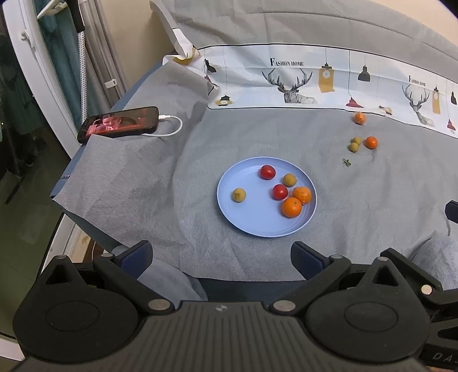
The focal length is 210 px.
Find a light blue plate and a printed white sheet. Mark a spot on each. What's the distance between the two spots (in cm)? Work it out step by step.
Light blue plate: pixel (252, 217), depth ≈ 40.2 cm
Printed white sheet: pixel (329, 83), depth ≈ 65.6 cm
Offset across the image ≈ 57.4 cm
Depth offset = 65.6 - 40.2 = 25.4 cm
Distance = √(offset across the image² + depth offset²) = √(57.4² + 25.4²) = 62.8 cm
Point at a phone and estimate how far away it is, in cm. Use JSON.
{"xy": [118, 124], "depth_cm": 35.4}
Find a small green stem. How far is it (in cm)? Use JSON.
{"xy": [346, 162], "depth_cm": 46.9}
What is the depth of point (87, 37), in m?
0.512
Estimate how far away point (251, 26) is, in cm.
56.4
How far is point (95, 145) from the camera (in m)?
0.296
